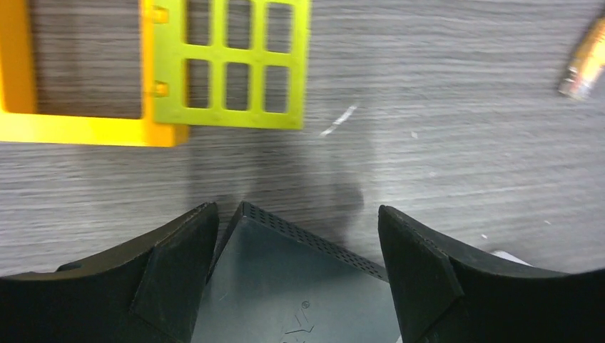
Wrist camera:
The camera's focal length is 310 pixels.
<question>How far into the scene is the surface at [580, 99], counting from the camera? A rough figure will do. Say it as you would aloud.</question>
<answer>Eighteen centimetres</answer>
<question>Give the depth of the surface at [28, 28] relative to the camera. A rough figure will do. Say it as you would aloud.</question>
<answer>Twelve centimetres</answer>
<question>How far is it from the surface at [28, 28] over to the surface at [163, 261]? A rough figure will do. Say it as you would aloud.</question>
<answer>Eleven centimetres</answer>
